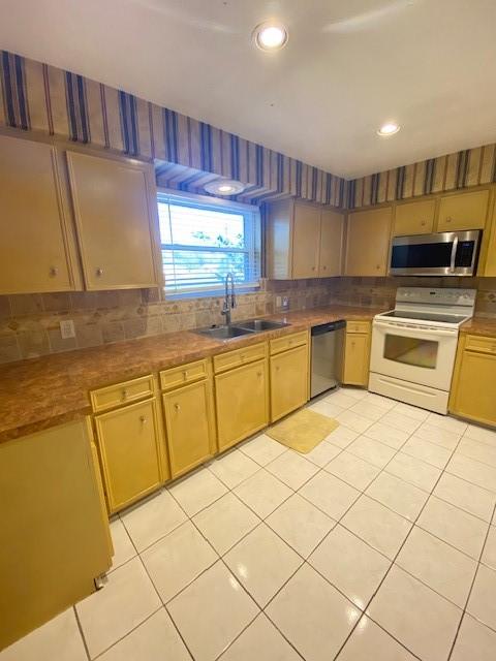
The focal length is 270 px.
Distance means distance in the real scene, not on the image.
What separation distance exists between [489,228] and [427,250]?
1.62ft

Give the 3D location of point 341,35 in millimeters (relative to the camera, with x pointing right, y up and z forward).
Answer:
(426, 1344, 1242)

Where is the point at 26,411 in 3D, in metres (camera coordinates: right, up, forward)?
(-0.90, -0.33, 1.10)

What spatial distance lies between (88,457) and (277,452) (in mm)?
1439

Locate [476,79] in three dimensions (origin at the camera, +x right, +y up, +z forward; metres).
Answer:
(1.29, 1.41, 1.53)

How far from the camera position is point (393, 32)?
122cm

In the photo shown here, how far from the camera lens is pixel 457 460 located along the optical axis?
81.9 inches

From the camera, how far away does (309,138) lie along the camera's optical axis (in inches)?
87.6

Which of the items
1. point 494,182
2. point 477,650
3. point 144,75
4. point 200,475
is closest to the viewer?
point 477,650

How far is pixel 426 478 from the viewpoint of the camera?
1.91m

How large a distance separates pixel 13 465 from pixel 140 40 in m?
1.88

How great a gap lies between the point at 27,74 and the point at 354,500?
296 centimetres

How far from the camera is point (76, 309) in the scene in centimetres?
184

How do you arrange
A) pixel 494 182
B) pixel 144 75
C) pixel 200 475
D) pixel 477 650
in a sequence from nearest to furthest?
pixel 477 650 < pixel 144 75 < pixel 200 475 < pixel 494 182

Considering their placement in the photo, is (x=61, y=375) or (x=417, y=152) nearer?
(x=61, y=375)

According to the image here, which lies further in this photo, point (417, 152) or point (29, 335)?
point (417, 152)

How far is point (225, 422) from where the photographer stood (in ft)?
6.95

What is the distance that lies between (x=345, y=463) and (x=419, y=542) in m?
0.64

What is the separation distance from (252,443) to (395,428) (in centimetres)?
132

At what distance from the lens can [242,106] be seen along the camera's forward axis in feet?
5.76

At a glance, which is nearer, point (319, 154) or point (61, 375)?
point (61, 375)

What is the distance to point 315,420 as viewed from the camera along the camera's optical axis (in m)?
2.62

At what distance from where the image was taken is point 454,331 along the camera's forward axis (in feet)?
8.06
